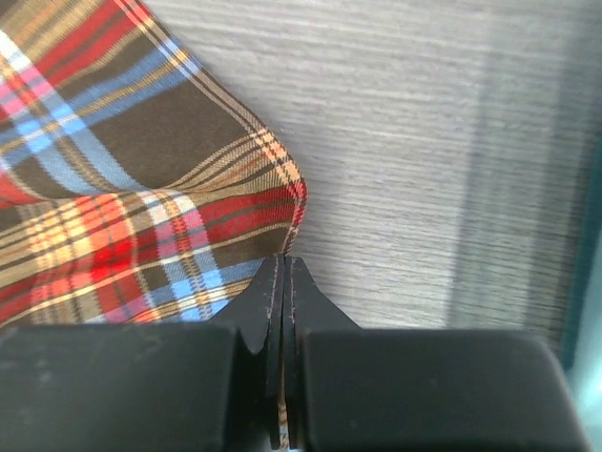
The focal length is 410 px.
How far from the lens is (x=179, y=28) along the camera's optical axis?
6.70 inches

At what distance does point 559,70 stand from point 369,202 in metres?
0.096

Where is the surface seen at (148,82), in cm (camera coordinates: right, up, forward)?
(-6.3, 5.9, 16.7)

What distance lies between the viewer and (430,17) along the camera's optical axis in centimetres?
17.0

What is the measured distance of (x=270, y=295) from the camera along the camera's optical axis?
104 mm

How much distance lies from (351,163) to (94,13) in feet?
0.408

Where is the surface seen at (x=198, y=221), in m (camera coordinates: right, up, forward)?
(-0.041, 0.002, 0.164)

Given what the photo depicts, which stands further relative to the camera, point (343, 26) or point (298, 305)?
point (343, 26)

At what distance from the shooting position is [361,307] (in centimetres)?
17.2

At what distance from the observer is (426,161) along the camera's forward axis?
6.73 inches

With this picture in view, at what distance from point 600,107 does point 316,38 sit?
12.1 centimetres

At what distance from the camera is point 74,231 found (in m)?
0.166

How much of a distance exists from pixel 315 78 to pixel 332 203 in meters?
0.053

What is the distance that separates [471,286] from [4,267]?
0.635 ft

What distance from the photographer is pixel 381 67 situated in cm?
17.0

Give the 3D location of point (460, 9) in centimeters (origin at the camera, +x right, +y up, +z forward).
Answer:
(6.7, 9.0, 17.0)

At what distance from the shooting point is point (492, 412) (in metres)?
0.031

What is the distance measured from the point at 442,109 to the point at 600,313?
94mm

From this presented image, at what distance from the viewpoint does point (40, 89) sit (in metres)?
0.167

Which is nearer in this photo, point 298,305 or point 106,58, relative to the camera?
point 298,305
